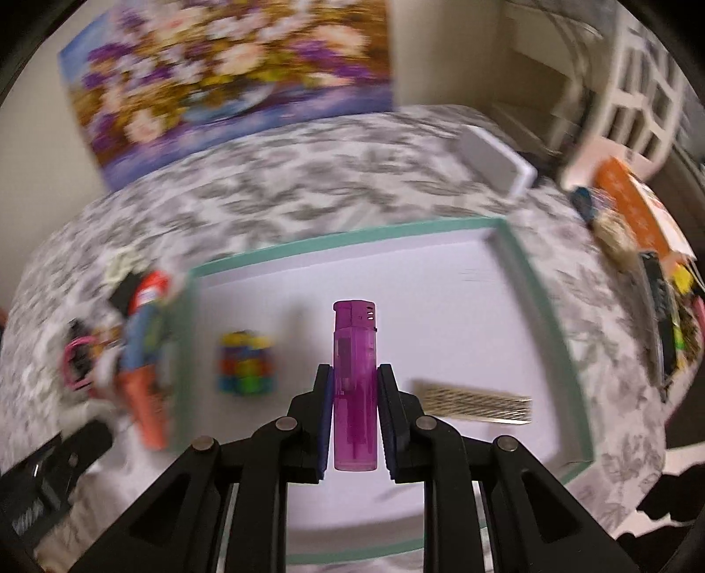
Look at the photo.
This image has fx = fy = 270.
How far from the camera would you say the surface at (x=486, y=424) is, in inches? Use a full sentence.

Relative to the camera, the surface at (x=486, y=424) sits at a depth of 6.4in.

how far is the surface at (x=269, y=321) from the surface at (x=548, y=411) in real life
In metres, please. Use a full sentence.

As the crow flies, the surface at (x=548, y=411) to the surface at (x=269, y=321) is 0.238m.

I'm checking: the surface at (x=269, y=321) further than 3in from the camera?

yes

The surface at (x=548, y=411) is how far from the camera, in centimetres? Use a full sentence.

The depth of the surface at (x=548, y=411) is 16.0cm.

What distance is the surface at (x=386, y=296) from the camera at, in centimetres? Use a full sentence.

Measured from the camera, the surface at (x=386, y=296) is 21.3cm away.

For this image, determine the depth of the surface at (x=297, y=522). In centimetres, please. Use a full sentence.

The camera is separated from the surface at (x=297, y=522) by 13.8cm.

